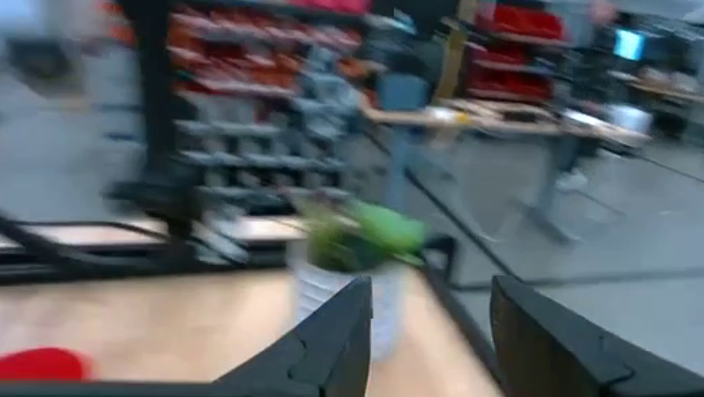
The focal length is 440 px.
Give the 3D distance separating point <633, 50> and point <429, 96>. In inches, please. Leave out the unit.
129.0
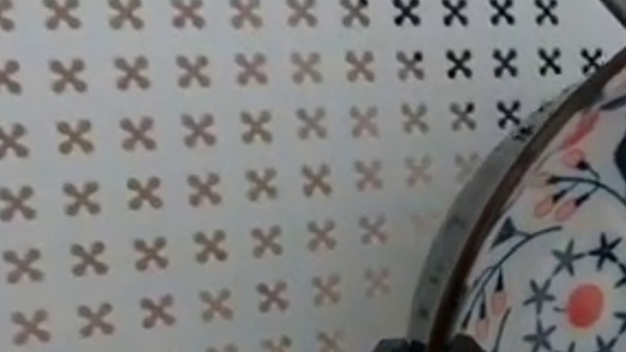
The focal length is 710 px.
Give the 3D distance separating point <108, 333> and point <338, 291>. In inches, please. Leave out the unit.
1.8
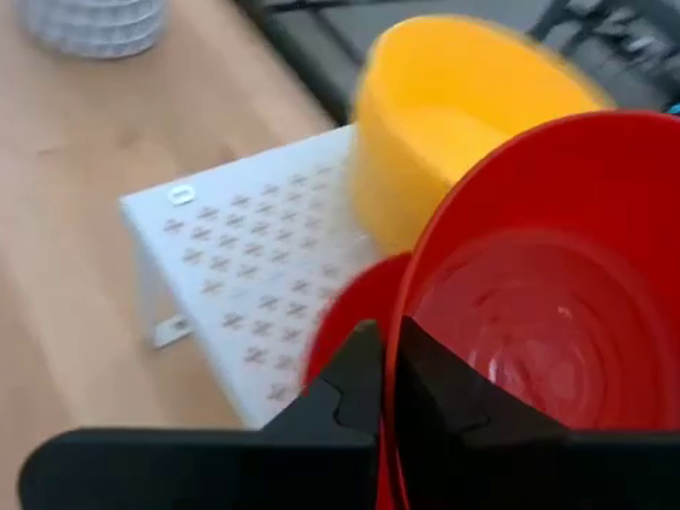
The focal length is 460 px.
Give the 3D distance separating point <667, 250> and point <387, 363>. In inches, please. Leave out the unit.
4.4
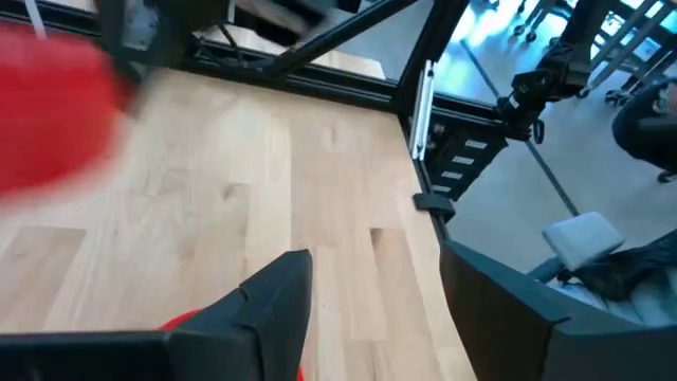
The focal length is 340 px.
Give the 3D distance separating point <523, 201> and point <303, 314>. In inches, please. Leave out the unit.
86.0
